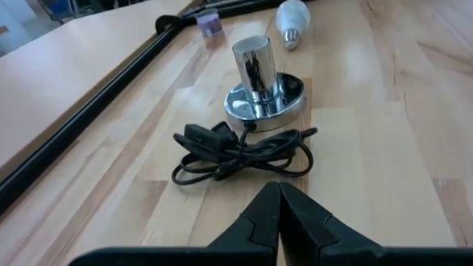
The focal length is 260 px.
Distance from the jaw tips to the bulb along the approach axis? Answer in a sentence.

The forward distance from the fingertips along the gripper's pointing direction to the bulb is 365 mm.

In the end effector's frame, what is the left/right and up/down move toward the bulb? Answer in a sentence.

The alignment correction needed for the bulb in the end effector's frame is 50 mm right and 110 mm up.

